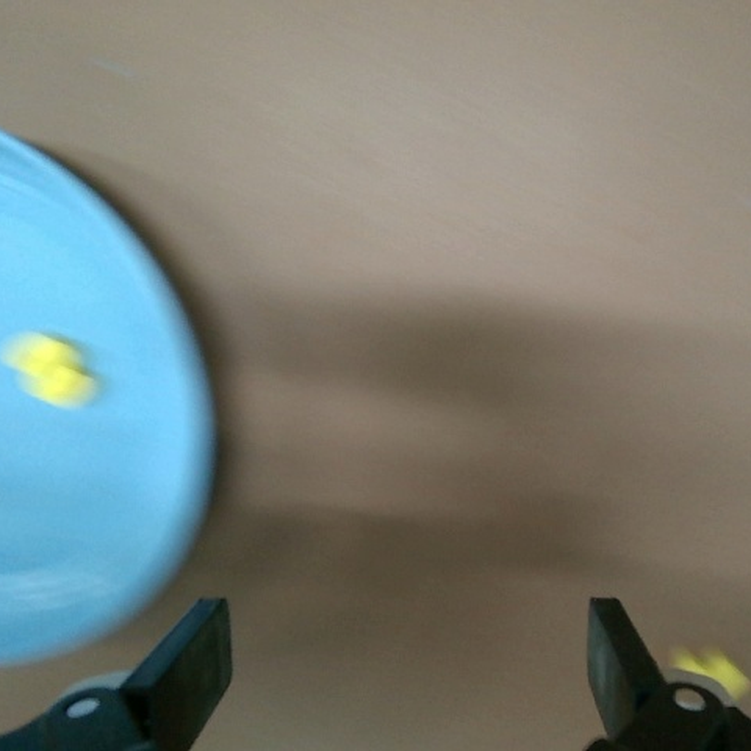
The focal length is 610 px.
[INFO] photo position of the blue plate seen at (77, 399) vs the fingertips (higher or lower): Higher.
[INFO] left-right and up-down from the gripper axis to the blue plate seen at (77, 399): 0.125 m to the left; 0.051 m up.
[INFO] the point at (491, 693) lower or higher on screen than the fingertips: Lower.
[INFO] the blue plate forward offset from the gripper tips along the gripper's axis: 0.060 m.
